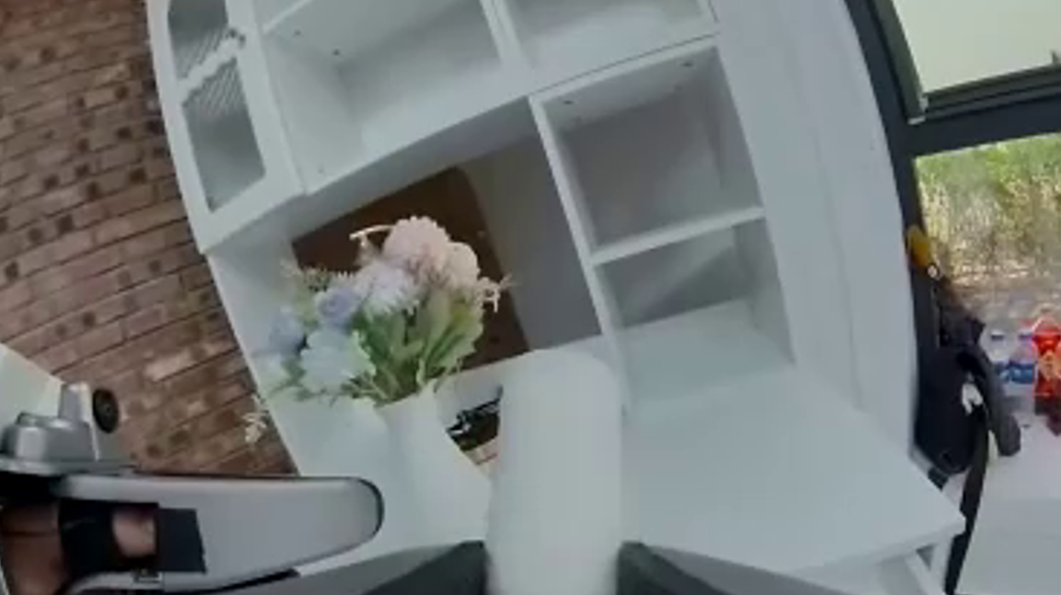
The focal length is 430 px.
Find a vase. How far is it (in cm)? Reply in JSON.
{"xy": [446, 492], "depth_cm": 40.4}
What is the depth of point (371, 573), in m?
0.085
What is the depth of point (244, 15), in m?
0.595
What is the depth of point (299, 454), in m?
0.843
